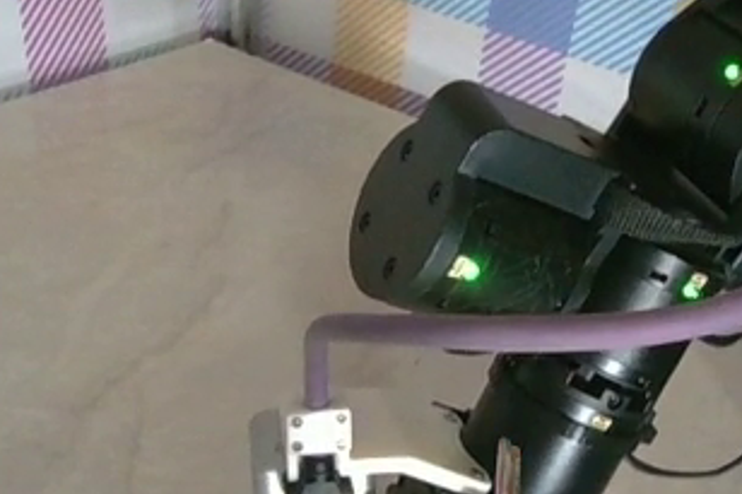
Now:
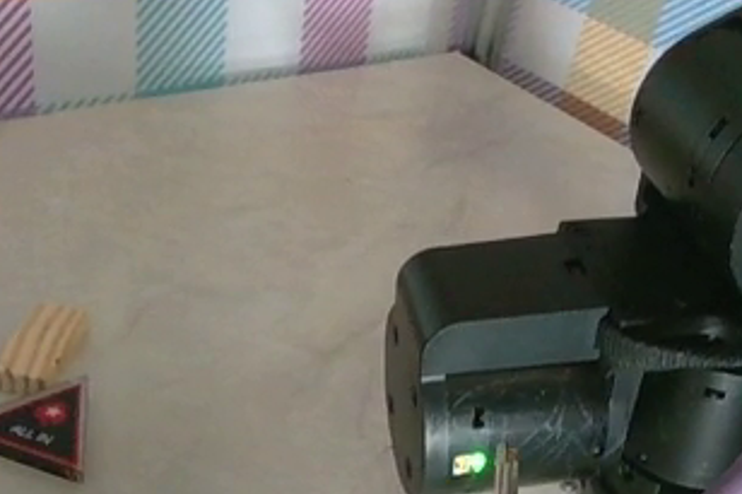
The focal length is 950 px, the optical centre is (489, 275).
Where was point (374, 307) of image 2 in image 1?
[135, 343]
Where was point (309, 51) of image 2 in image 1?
[39, 65]
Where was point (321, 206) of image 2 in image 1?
[65, 239]
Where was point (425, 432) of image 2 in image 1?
moved
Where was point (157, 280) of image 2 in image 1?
out of view
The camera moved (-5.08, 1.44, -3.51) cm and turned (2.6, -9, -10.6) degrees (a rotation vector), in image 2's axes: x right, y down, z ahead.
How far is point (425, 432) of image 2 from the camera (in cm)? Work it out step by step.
Same point in image 1: it moved, so can't triangulate
Depth by eye ≈ 24.2 cm
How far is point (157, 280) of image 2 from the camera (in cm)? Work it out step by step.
Same point in image 1: out of view, so can't triangulate
Depth by eye ≈ 58.4 cm
